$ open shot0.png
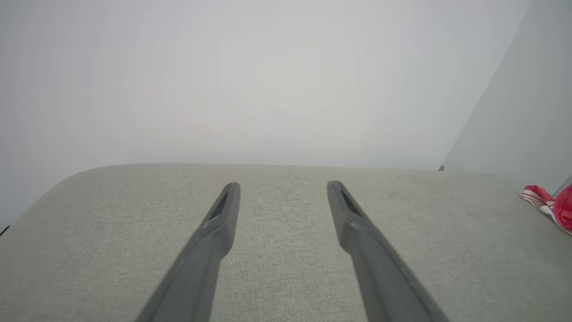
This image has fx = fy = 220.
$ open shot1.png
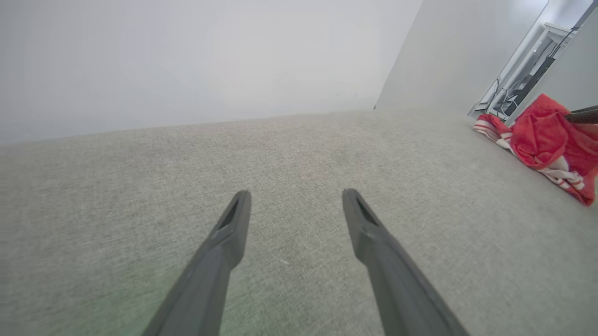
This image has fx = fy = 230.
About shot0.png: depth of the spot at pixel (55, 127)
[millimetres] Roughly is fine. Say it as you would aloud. four hundred eighty-eight millimetres
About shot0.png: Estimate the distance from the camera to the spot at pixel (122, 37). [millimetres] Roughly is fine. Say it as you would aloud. four hundred twenty-three millimetres
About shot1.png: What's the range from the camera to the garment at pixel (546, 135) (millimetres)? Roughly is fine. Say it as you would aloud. three hundred forty-nine millimetres
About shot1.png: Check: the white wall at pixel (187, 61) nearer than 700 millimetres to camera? yes
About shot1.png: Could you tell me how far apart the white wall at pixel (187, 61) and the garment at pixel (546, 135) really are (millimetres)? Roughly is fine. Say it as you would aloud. five hundred eighty-seven millimetres
